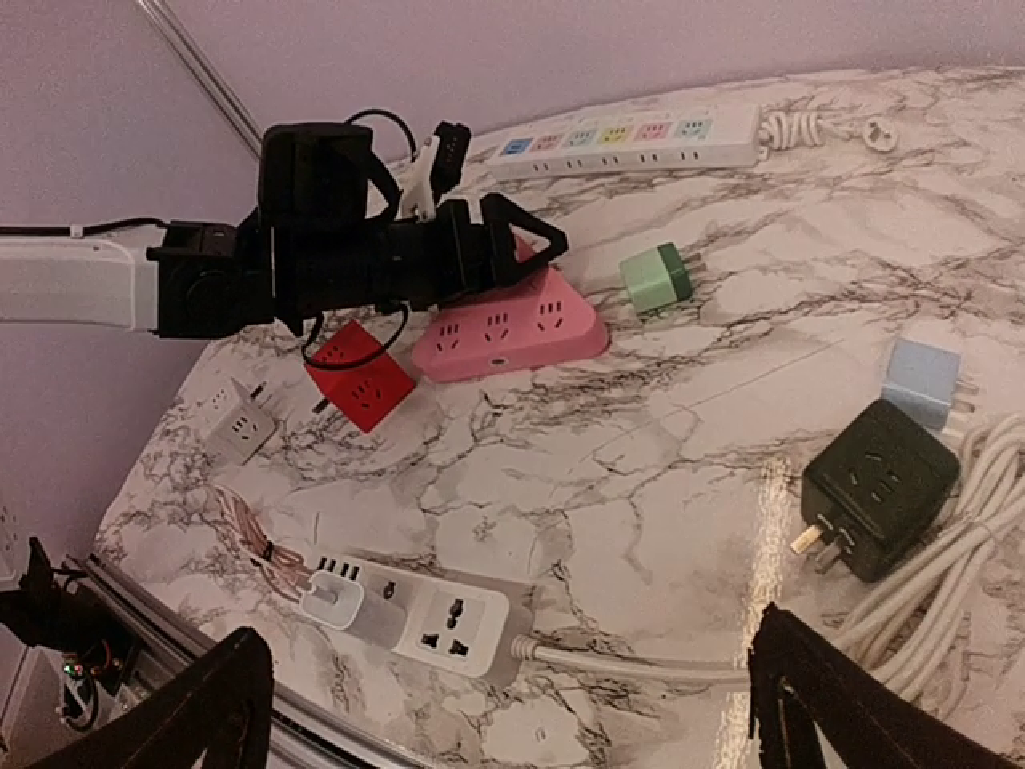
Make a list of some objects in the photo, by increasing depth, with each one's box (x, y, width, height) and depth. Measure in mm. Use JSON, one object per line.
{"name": "black power adapter", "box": [791, 399, 168, 183], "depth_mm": 193}
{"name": "white plug adapter", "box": [299, 570, 108, 79], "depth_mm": 264}
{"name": "white power strip", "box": [308, 554, 225, 133], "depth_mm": 270}
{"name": "green plug adapter", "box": [620, 244, 73, 70], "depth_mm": 372}
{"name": "red plug adapter", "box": [306, 320, 109, 113], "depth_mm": 430}
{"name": "white power strip", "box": [487, 106, 275, 73], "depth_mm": 439}
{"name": "white plug adapter", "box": [200, 378, 75, 87], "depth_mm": 479}

